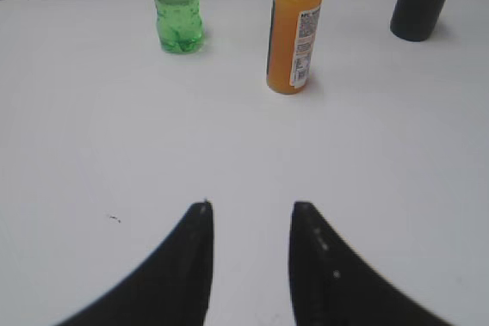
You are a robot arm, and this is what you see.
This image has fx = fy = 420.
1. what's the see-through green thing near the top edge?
it looks like the bottom of a green plastic bottle.
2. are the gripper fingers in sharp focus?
no, they're blurry
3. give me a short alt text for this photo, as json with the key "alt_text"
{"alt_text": "a pale tabletop with the lower parts of three containers along the top edge and two dark gripper fingers in front"}
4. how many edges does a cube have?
a cube has 12 edges.
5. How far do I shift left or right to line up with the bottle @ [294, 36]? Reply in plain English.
Centering the tool tip on the bottle @ [294, 36] calls for a sideways translation of 50 mm to the right.
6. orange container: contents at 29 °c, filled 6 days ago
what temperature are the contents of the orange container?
the contents are at 29 °c.
